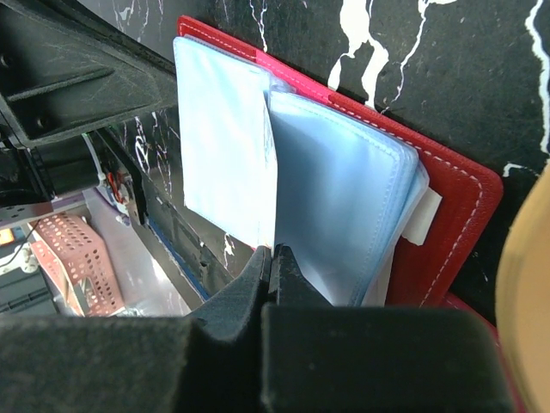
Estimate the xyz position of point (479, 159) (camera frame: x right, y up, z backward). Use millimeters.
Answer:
(51, 12, -90)

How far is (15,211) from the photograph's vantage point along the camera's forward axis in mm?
362

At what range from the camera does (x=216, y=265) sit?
27.6cm

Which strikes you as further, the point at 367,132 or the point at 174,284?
the point at 174,284

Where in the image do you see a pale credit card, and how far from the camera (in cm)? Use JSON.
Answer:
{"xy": [224, 163], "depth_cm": 17.8}

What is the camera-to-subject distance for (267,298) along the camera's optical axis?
0.302 ft

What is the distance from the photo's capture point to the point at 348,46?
0.361 ft

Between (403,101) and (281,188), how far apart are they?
5.8 centimetres

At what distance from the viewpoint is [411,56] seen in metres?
0.10

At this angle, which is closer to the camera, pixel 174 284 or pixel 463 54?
pixel 463 54

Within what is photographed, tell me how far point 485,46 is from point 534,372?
0.07 metres

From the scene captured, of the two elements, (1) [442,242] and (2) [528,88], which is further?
(1) [442,242]

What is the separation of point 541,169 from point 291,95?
0.255ft

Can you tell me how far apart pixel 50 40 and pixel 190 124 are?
7.2 centimetres

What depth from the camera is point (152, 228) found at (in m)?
0.37

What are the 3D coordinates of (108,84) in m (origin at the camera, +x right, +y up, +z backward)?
(-0.082, 0.060, -0.187)

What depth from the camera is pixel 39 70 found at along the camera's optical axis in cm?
18.2

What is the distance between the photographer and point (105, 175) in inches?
16.21
